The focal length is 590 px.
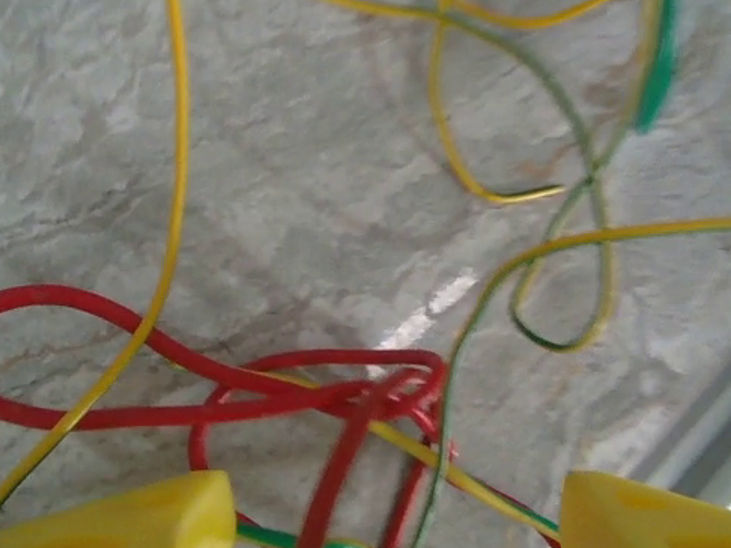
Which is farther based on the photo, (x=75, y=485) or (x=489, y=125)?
(x=489, y=125)

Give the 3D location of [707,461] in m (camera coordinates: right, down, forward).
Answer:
(0.100, 0.055, 0.167)

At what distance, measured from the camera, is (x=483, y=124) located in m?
0.131

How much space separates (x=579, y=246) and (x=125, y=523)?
115 mm

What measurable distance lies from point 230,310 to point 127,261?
0.020 m

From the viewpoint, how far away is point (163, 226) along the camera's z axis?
0.107 meters

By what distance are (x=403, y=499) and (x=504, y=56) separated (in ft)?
0.333

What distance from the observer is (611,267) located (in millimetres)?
148

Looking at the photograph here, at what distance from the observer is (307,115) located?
0.116 meters

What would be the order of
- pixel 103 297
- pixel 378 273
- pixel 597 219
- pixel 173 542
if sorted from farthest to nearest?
pixel 597 219 → pixel 378 273 → pixel 103 297 → pixel 173 542

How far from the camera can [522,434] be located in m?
0.141

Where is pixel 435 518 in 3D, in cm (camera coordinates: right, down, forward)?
(1.6, 5.6, 13.3)

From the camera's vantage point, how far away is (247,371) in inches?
4.35

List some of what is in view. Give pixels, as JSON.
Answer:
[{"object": "knotted red cable", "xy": [304, 396]}]

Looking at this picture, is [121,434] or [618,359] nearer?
[121,434]

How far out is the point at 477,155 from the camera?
131mm

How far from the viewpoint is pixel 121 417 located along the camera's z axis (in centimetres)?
10.4

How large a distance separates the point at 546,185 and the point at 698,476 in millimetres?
100
